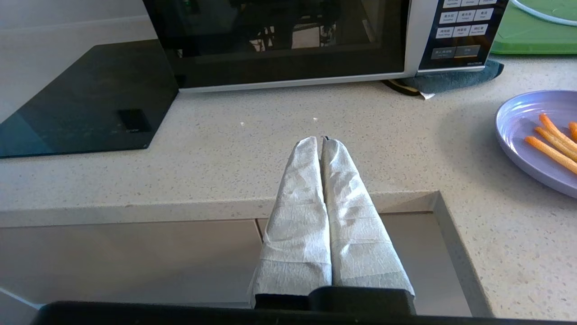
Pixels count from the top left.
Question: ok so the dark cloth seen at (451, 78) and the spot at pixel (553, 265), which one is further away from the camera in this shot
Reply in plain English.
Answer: Of the dark cloth seen at (451, 78) and the spot at pixel (553, 265), the more distant from the viewpoint is the dark cloth seen at (451, 78).

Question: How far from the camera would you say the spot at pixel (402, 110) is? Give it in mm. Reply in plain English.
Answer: Seen from the camera, the spot at pixel (402, 110) lies at a depth of 416 mm.

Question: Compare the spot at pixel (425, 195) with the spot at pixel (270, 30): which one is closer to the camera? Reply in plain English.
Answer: Comparing how far the spot at pixel (425, 195) and the spot at pixel (270, 30) are from the camera, the nearer is the spot at pixel (425, 195).

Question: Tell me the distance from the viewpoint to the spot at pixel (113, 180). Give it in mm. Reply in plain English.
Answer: Looking through the camera, the spot at pixel (113, 180) is about 367 mm away.

